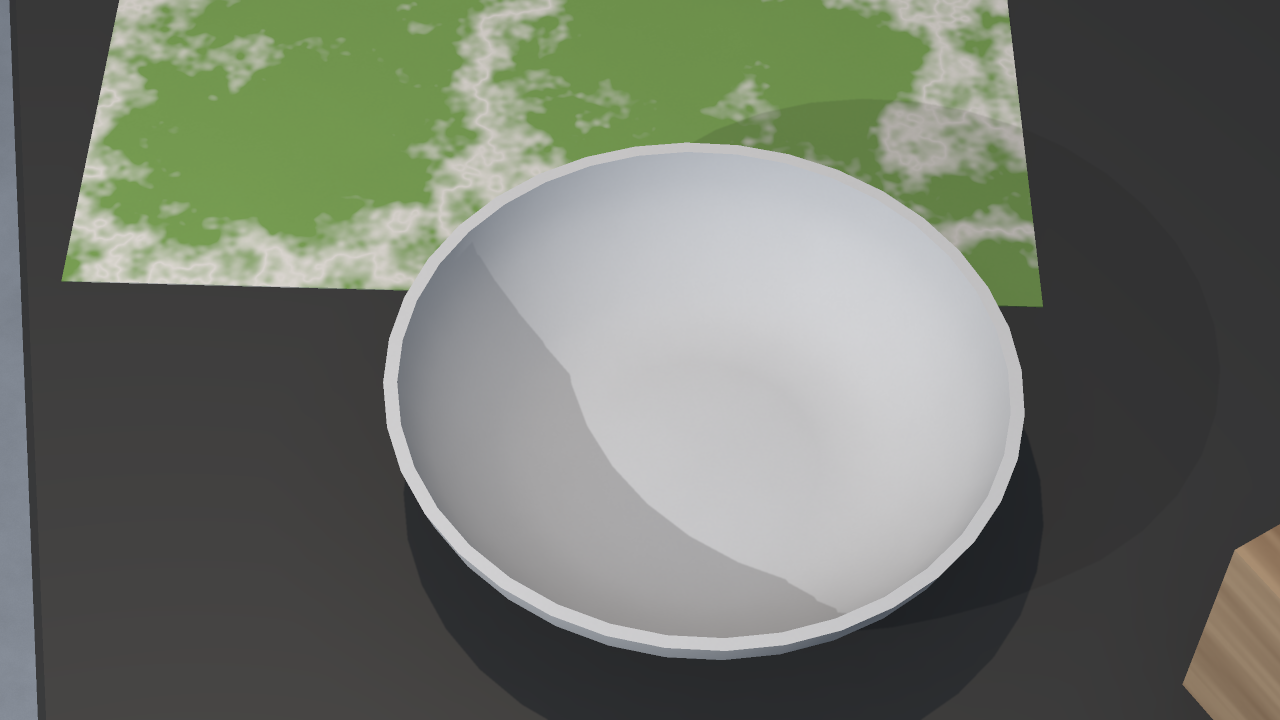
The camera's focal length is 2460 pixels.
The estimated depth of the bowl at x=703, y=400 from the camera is 22.3 inches.
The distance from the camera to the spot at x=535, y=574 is 20.7 inches.
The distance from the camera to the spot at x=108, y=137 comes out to 24.3 inches.
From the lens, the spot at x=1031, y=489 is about 22.0 inches away.
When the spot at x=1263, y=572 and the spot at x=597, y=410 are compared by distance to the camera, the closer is the spot at x=1263, y=572.
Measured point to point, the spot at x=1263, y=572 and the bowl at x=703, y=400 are 5.5 inches apart.
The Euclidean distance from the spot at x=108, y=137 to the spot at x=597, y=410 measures 5.9 inches.
